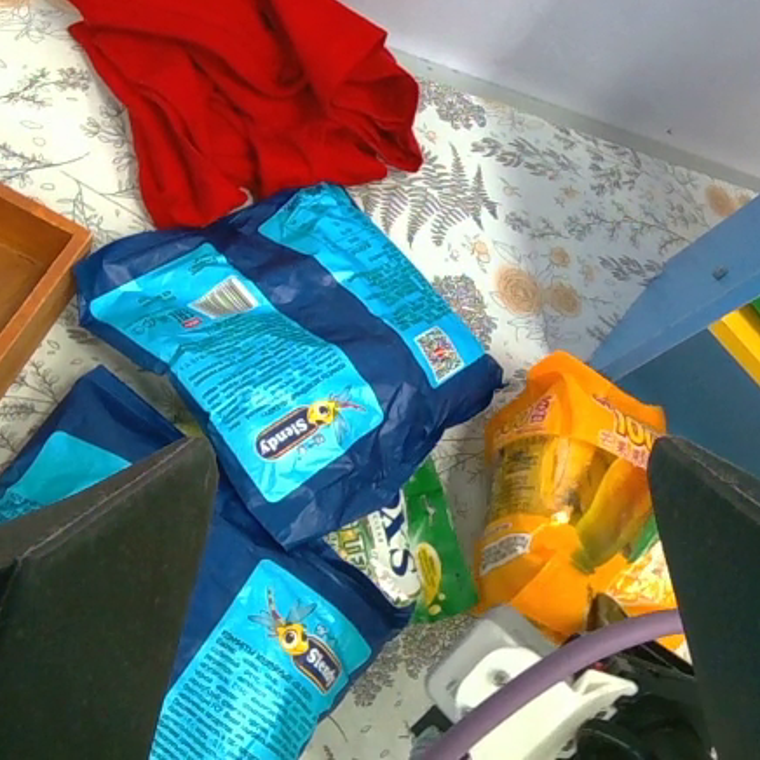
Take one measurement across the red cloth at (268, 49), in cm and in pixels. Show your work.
True size ≈ 15.8 cm
Opposite edges: (112, 90), (370, 23)
Apparent size = √((370 - 112)² + (90 - 23)²) = 267 px
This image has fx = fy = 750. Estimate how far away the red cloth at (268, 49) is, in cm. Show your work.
Distance from the camera = focal length · true size / apparent size = 750 · 15.8 / 267 = 44.4 cm
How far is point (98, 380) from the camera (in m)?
0.36
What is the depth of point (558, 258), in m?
0.58
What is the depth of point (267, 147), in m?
0.45
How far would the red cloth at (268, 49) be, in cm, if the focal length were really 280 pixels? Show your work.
Distance from the camera = focal length · true size / apparent size = 280 · 15.8 / 267 = 16.6 cm
